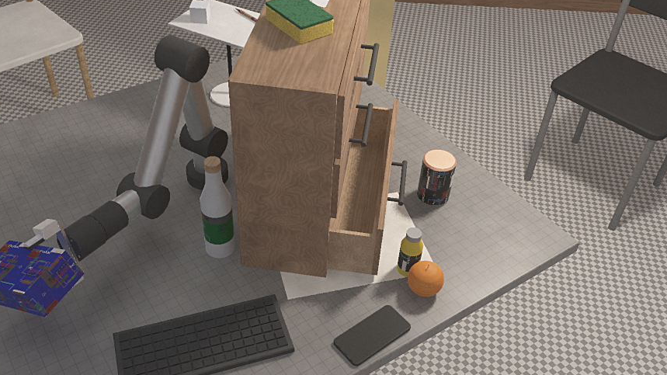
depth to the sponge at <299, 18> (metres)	1.15
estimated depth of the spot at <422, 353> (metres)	2.07
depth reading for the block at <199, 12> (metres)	1.61
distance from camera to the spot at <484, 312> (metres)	2.20
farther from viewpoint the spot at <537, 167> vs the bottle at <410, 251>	spot at <537, 167>
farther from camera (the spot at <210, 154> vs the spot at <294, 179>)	spot at <210, 154>
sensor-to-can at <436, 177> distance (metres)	1.44
